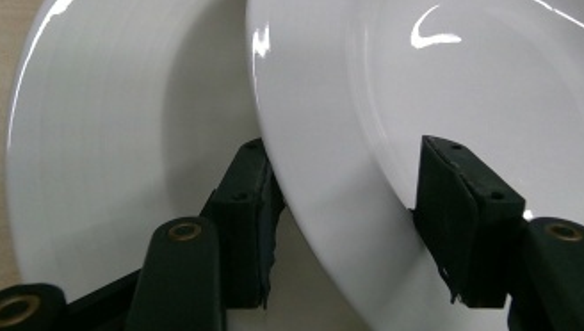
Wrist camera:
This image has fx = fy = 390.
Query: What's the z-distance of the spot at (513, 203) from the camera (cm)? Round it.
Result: 7 centimetres.
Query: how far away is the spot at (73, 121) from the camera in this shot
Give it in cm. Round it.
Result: 9 centimetres.
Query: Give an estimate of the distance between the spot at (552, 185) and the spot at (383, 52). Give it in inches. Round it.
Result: 4 inches.
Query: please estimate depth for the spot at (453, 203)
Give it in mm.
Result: 75 millimetres.
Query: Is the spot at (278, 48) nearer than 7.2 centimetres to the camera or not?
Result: No.
